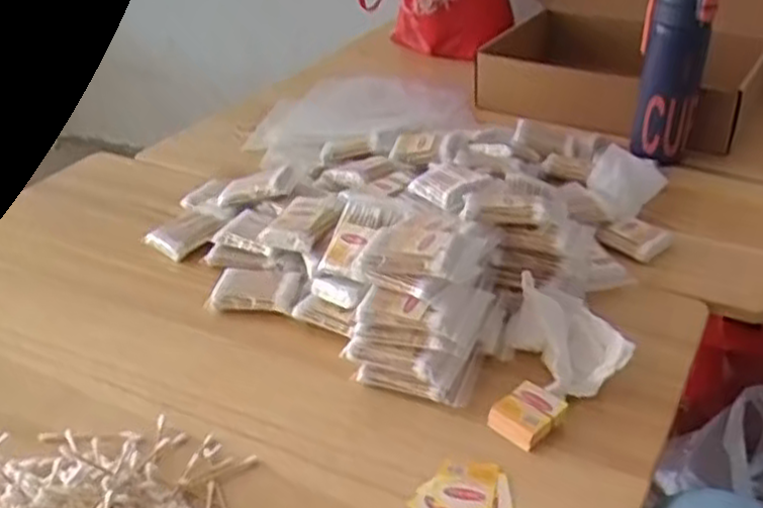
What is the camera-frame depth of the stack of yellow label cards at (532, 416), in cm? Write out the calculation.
Edge pixels: (544, 388), (508, 441)
True span across the line of sight ~ 4.8 cm
Apparent span = sqrt((544 - 508)**2 + (441 - 388)**2) = 64 px
Focal length ~ 770 px
Distance from the camera = focal length * true span / apparent span = 770 * 4.8 / 64 = 57.8 cm
